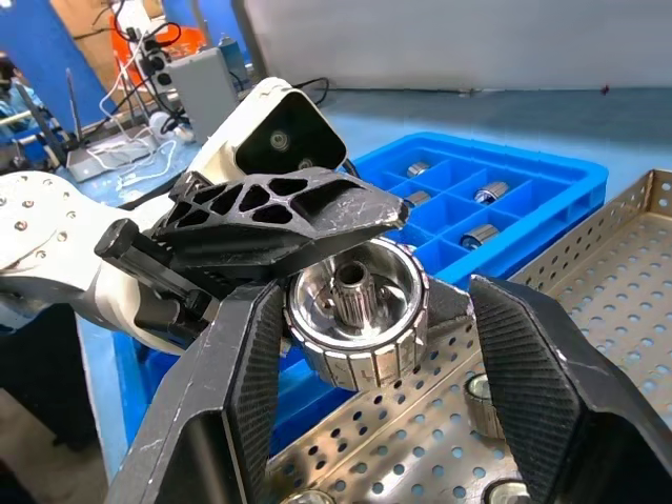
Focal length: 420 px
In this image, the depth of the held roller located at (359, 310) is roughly 4.1 inches.
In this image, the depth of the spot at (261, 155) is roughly 6.5 inches.
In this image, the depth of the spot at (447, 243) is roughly 12.5 inches.
